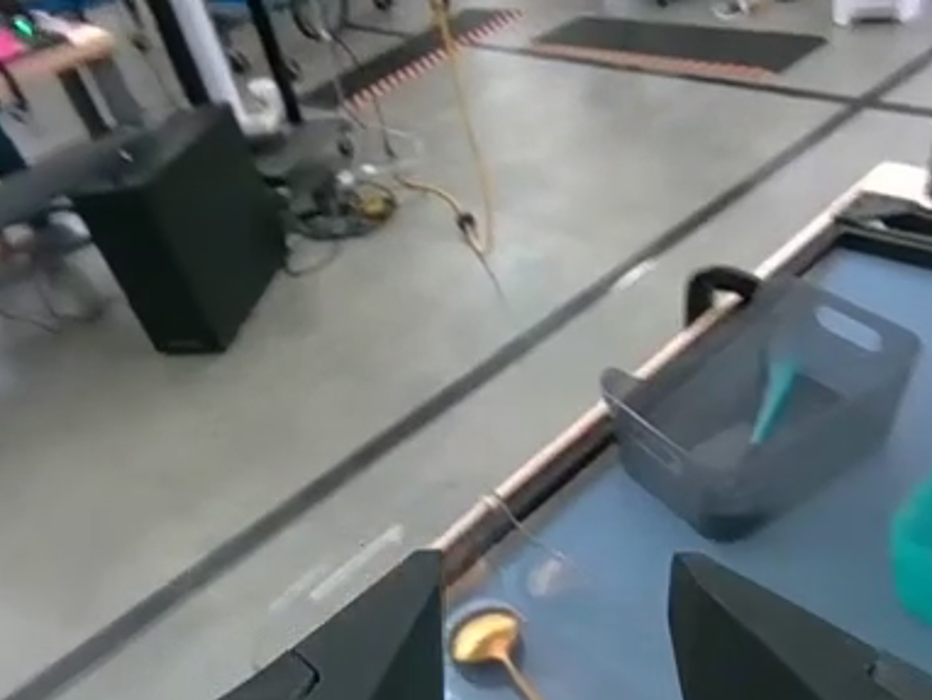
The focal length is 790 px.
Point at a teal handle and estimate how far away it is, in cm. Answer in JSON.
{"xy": [777, 401], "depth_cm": 62.7}
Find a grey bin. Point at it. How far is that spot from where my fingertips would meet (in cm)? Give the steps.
Where the fingertips would meet: pixel (561, 584), depth ~ 11.0 cm
Grey bin: pixel (725, 476), depth ~ 50.2 cm
Ahead = object depth - fingertip depth = 50.2 - 11.0 = 39.2 cm
Right of the fingertips ~ 14.1 cm
Down from the fingertips ~ 0.0 cm
Straight-line distance = sqrt(ahead**2 + right**2 + down**2) = sqrt(39.2**2 + 14.1**2 + 0.0**2) = 41.7 cm
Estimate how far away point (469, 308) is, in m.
2.41
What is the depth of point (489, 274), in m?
2.54
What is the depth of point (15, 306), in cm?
288.9
